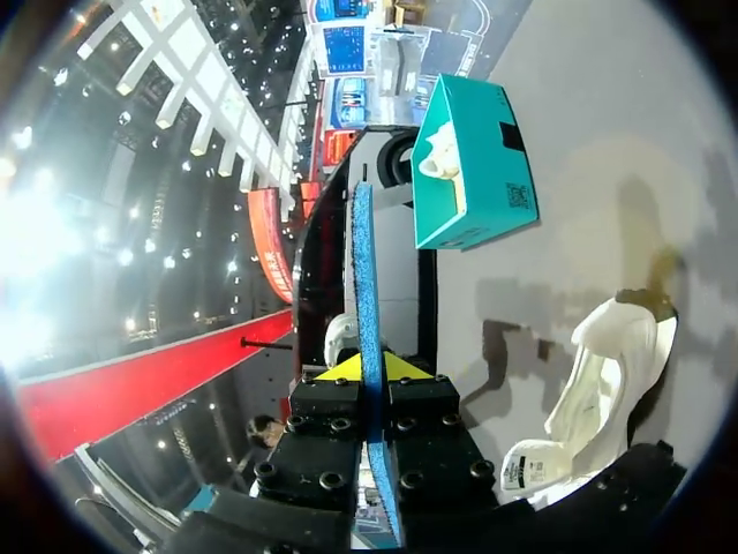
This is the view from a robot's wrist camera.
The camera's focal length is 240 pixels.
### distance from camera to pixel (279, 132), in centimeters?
640.0 cm

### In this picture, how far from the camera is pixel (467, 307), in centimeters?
65.1 cm

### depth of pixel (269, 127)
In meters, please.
6.195 m

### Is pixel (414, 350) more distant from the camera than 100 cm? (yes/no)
yes

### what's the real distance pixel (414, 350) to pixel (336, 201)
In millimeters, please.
1892 mm

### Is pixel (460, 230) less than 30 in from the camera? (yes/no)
yes

